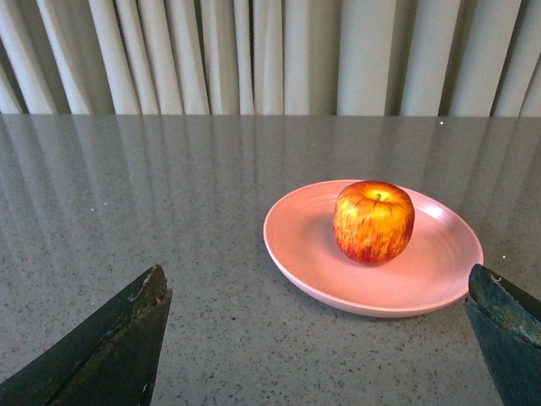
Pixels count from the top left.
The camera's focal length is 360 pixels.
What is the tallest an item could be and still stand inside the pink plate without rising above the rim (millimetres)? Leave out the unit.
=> 23
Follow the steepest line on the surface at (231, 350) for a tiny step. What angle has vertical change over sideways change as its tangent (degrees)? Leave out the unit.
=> 0
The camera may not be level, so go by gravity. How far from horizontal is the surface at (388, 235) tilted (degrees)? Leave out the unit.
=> 83
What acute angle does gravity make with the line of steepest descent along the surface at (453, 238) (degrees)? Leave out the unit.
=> 52
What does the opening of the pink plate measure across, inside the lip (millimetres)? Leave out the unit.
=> 187
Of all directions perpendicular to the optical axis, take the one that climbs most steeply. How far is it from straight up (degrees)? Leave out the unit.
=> 31
